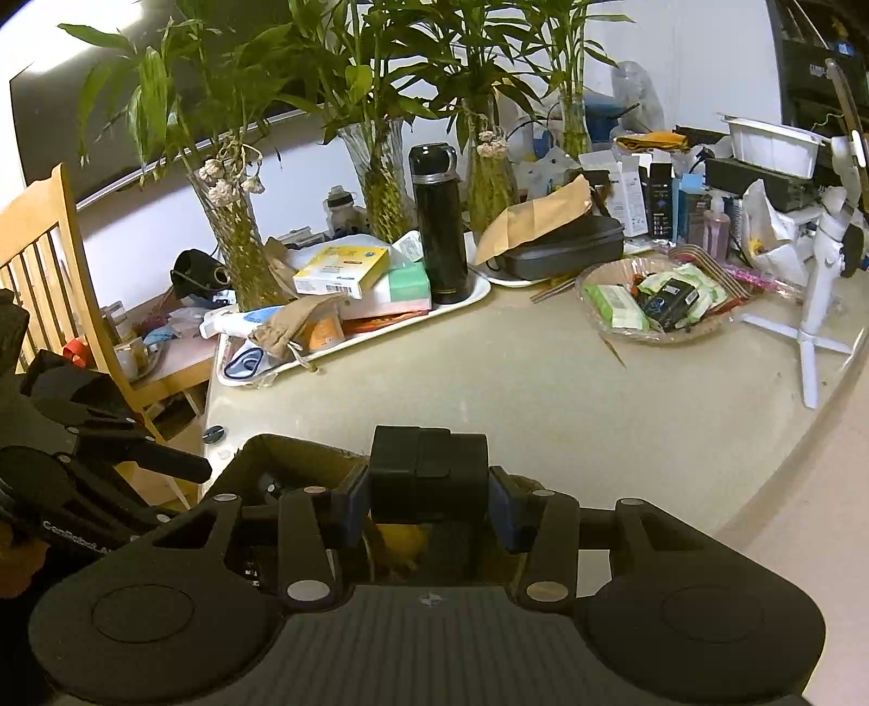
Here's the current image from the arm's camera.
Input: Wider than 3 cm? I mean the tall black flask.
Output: yep
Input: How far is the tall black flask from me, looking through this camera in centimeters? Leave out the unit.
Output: 49.1
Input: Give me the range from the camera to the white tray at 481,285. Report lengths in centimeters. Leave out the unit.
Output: 62.6
